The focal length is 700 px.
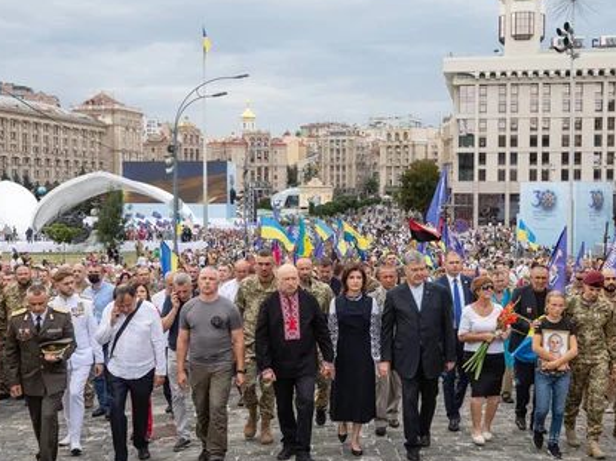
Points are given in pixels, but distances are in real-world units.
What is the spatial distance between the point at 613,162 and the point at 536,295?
6721 centimetres

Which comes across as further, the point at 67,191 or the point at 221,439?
the point at 67,191

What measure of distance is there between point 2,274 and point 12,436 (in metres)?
4.29

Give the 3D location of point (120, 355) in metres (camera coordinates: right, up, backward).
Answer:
(-1.64, -1.09, -6.33)

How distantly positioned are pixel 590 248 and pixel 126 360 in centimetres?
2493

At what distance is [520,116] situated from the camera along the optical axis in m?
68.5

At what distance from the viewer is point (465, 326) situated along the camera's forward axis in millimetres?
6744

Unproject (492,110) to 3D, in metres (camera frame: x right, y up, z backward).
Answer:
(18.58, 12.14, -69.31)

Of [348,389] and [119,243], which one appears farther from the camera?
[119,243]

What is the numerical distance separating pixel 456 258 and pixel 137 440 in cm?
394

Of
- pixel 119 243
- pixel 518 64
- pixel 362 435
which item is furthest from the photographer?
pixel 518 64

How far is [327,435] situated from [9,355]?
3068mm

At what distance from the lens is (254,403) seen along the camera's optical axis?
23.2ft

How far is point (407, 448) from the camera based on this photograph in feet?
20.5

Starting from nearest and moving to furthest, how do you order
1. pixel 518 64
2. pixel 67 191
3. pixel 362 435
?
1. pixel 362 435
2. pixel 67 191
3. pixel 518 64

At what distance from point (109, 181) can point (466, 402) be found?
135ft

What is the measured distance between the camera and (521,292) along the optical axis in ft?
22.7

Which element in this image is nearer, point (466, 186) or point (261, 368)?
point (261, 368)

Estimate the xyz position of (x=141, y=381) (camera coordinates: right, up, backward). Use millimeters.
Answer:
(-1462, -1335, -6362)

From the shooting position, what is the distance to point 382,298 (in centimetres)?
720

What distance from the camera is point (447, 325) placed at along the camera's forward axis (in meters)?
6.28

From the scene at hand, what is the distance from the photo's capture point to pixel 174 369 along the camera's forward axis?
9320 millimetres

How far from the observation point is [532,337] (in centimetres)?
643
